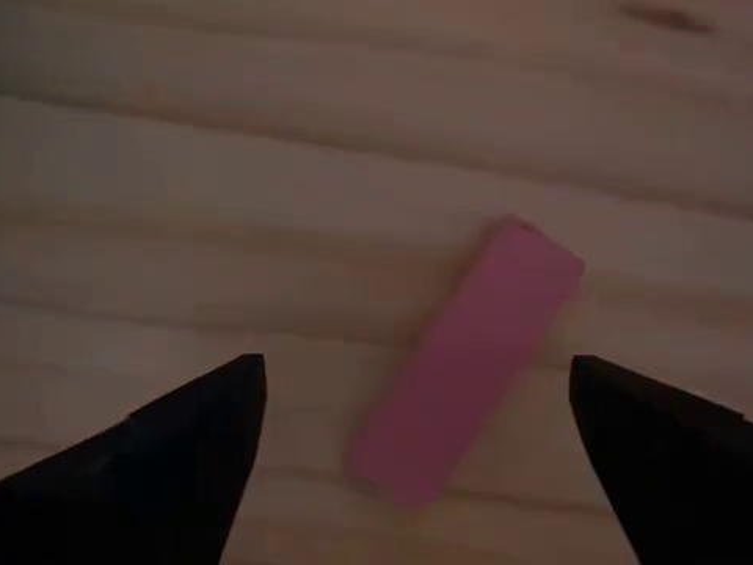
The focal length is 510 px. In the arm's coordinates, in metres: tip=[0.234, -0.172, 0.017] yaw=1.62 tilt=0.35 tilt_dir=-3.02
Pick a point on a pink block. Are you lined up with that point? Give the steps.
Pink block: at (471, 382)
Spot straight below the gripper: (415, 352)
Error right in the image ≈ 0.015 m
Error up in the image ≈ -0.008 m
Image right, in the arm's axes = (cos(yaw), sin(yaw)) = (cos(1.62), sin(1.62)) = (-0.049, 0.999)
Image up, in the arm's axes = (-sin(yaw), cos(yaw)) = (-0.999, -0.049)
Move = error right * image right + error up * image up = 0.015 * (-0.049, 0.999) + (-0.008) * (-0.999, -0.049) = (0.007, 0.015) m
Goal = tip + move = (0.234, -0.172) + (0.007, 0.015) = (0.241, -0.157) m
Length of the move = sqrt(0.007^2 + 0.015^2) = 0.017 m
Lined up (within 0.02 m)? 0.017 < 0.02, so yes
